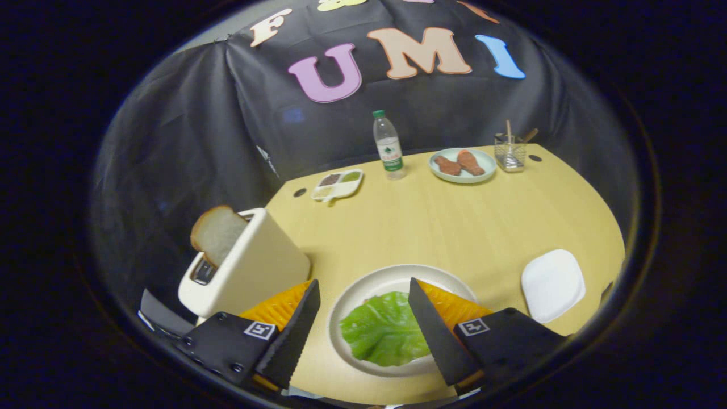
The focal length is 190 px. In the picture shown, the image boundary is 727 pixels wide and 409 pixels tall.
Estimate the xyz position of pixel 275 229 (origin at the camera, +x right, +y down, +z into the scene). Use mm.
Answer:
(-134, 29, 244)

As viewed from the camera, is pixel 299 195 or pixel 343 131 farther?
pixel 343 131

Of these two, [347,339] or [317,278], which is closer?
[347,339]

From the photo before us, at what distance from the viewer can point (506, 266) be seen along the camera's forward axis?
0.233 meters

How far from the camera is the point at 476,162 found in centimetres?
48.5

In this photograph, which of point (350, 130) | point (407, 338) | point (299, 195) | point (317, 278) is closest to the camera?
point (407, 338)

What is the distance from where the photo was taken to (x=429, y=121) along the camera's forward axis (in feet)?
2.149

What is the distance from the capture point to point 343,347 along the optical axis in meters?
0.182

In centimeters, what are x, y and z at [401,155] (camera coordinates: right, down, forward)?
(9.4, -18.6, 50.5)

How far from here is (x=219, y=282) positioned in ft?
0.428

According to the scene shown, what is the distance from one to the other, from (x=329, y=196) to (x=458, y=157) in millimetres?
428

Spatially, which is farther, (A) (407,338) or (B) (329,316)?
(B) (329,316)

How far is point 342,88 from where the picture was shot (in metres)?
0.598

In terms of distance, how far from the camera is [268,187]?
848 millimetres

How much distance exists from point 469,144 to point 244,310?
925 mm

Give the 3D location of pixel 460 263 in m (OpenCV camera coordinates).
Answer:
(0.151, 0.097, 0.268)

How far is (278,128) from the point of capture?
0.713m

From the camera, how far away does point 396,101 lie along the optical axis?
2.029 ft

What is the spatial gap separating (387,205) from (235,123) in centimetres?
83.2

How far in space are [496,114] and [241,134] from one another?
1.165 m

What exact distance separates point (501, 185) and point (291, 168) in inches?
34.56

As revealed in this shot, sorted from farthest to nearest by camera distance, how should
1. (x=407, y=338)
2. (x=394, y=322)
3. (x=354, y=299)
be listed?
(x=354, y=299)
(x=394, y=322)
(x=407, y=338)

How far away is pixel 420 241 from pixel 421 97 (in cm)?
65.0
